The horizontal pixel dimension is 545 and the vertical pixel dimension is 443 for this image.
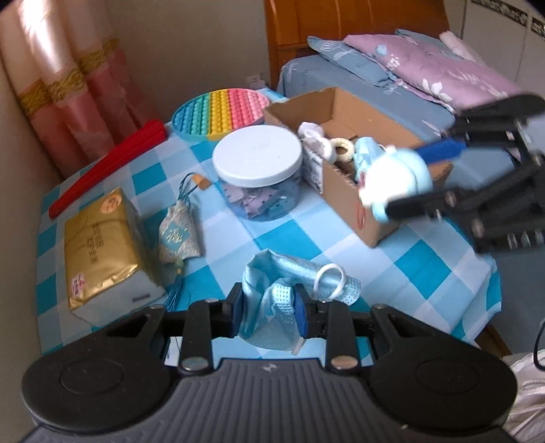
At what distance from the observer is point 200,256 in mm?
277

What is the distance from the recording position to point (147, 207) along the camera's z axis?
330 millimetres

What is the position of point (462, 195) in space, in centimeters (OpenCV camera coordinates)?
(10.2, -1.8, 10.6)

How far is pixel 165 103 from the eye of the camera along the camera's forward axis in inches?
39.81

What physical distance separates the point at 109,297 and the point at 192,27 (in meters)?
1.139

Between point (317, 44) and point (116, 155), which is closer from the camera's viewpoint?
point (116, 155)

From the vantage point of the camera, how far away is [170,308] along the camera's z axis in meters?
0.240

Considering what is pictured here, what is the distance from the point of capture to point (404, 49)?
70.7 cm

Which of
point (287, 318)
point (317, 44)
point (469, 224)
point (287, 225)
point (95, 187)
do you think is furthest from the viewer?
point (317, 44)

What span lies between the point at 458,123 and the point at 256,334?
20.7cm

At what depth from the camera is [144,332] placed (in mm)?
72

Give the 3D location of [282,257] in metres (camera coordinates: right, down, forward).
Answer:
(0.007, 0.017, 0.150)

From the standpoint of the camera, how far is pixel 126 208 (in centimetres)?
25.5

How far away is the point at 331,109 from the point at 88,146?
51.9 centimetres

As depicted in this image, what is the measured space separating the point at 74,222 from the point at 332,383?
0.320 metres

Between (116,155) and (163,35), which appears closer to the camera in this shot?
(116,155)

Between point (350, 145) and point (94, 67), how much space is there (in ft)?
1.926

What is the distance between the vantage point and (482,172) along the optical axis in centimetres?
48.3

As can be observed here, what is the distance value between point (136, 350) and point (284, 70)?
1.177 meters

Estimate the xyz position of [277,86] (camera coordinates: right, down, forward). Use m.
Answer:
(0.035, -0.672, 1.065)

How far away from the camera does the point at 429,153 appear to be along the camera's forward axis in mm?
151

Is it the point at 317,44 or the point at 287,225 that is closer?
the point at 287,225

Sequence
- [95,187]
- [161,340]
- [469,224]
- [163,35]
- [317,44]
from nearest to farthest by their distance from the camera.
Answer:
[161,340] < [469,224] < [95,187] < [163,35] < [317,44]
